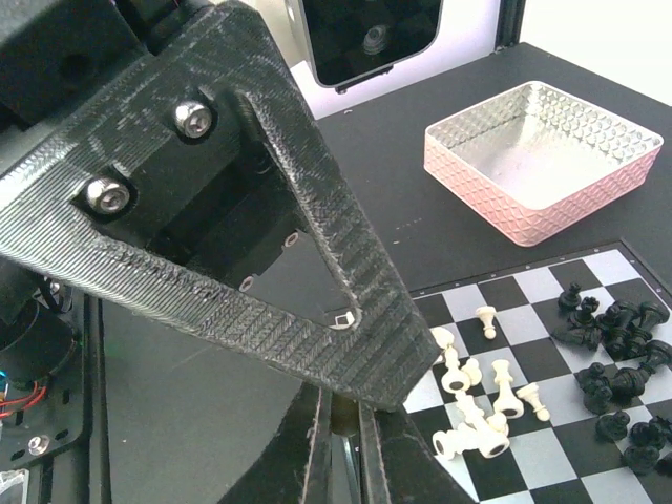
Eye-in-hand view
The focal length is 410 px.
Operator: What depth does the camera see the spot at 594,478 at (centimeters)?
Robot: 25.0 centimeters
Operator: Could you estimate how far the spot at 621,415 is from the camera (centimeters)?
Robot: 25.1 centimeters
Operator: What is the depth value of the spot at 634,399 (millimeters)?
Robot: 276 millimeters
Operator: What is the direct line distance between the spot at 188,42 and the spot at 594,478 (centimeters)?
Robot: 31.3 centimeters
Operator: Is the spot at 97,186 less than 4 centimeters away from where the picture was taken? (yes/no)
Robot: no
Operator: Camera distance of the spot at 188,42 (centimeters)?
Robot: 7.6 centimeters
